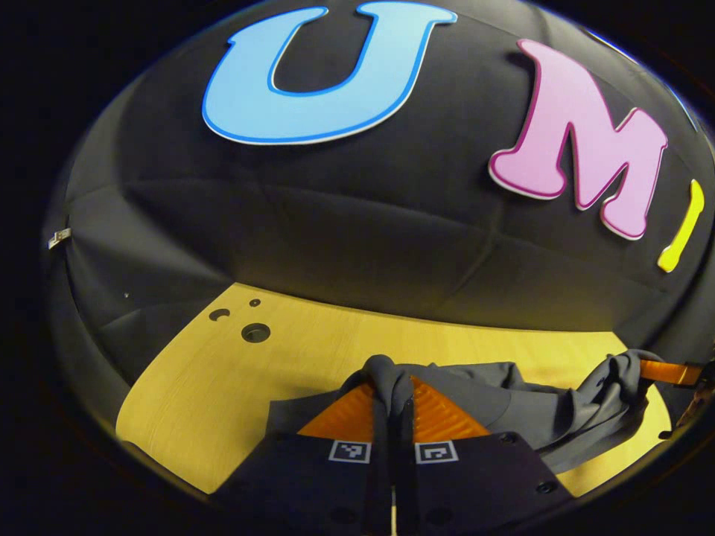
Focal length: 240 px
In this picture, how far from the camera is the point at (416, 307), in centimeters? Number only.
Answer:
42.3
What distance separates the point at (497, 342) from the camera, in centimeters? Number only.
Answer:
38.9
I want to know how far the point at (427, 422) is from the point at (217, 395). Report lengths in centimeters. Number only.
Answer:
31.2
